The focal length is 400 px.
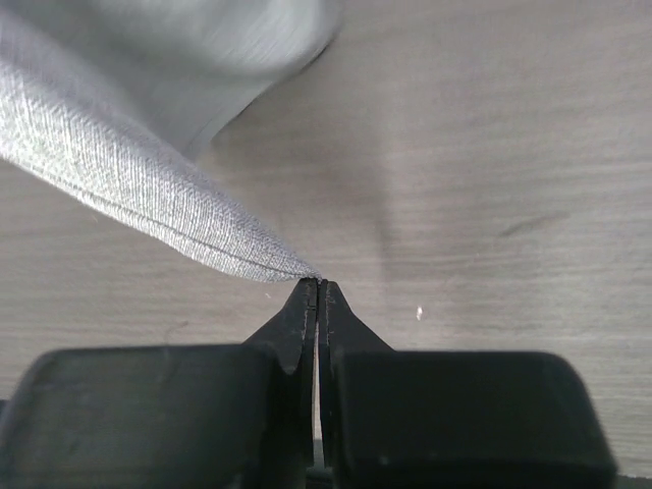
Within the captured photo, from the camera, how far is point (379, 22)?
25.8 cm

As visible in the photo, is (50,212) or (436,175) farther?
(50,212)

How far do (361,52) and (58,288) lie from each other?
0.330m

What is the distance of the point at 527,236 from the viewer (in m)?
0.239

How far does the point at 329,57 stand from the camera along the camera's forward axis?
0.883 ft

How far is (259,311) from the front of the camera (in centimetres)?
29.7

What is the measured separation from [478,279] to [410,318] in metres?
0.050

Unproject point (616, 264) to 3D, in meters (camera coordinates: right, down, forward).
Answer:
(0.165, 0.012, 0.225)

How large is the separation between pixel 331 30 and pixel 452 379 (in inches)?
10.99

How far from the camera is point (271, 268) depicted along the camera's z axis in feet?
0.490

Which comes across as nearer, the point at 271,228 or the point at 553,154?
the point at 553,154

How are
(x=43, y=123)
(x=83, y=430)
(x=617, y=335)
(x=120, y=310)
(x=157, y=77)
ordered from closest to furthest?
(x=83, y=430), (x=43, y=123), (x=617, y=335), (x=157, y=77), (x=120, y=310)

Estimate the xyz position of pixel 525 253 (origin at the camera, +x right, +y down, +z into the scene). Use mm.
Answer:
(119, 6, 240)

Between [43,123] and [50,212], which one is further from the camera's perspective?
[50,212]

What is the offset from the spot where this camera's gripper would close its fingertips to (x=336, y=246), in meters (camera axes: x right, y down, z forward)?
(0.009, -0.017, 0.127)

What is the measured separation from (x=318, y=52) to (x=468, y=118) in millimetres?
110

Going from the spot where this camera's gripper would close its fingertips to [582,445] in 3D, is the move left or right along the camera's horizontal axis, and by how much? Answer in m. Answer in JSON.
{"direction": "right", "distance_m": 0.022}

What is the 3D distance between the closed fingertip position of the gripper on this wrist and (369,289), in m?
0.126

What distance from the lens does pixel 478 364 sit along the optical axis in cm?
3.4

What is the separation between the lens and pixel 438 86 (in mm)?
249

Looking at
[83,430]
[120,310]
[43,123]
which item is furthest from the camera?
[120,310]

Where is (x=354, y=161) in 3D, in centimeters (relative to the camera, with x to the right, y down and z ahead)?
(1.8, -5.5, 26.9)

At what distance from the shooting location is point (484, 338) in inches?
9.83

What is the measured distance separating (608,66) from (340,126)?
0.517 feet

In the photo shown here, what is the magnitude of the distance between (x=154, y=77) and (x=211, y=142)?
60 mm

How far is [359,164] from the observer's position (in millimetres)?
268

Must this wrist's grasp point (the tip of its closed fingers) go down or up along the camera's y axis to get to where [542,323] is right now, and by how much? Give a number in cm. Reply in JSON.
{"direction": "down", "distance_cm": 3.0}
